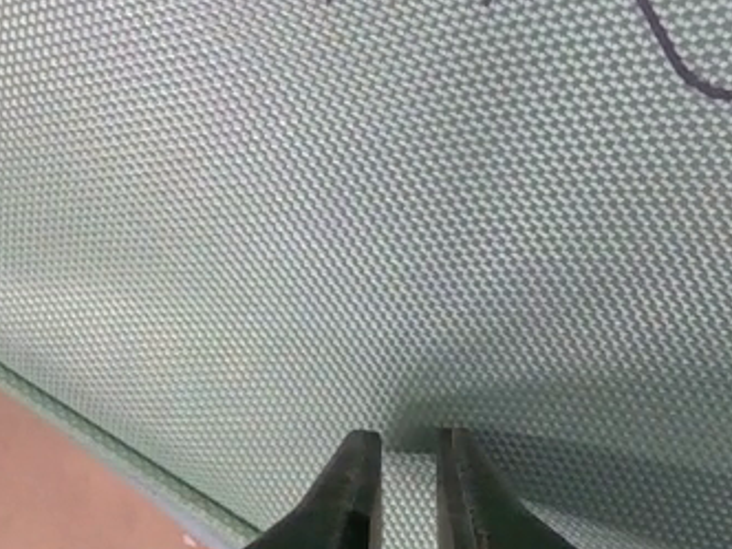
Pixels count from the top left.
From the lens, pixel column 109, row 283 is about 16.1cm away.
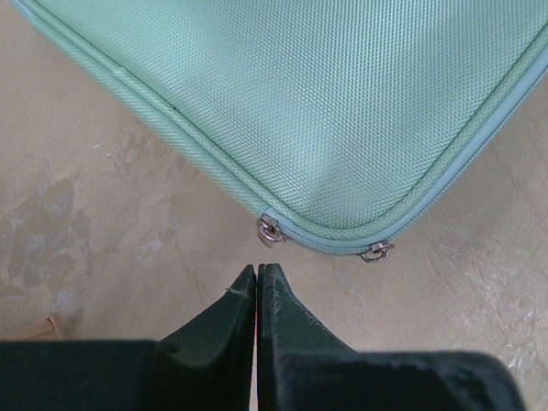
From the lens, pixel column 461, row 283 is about 23.1cm away.
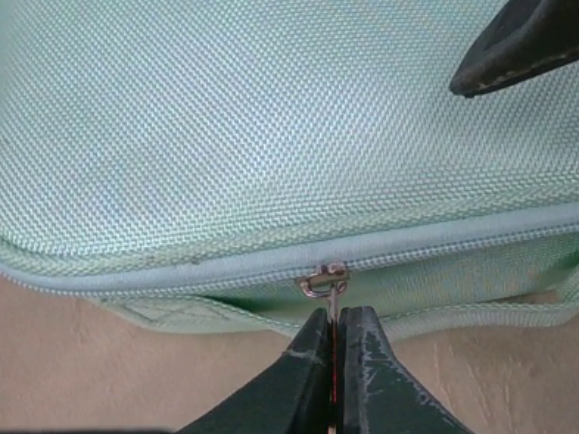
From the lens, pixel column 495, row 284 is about 18.4cm away.
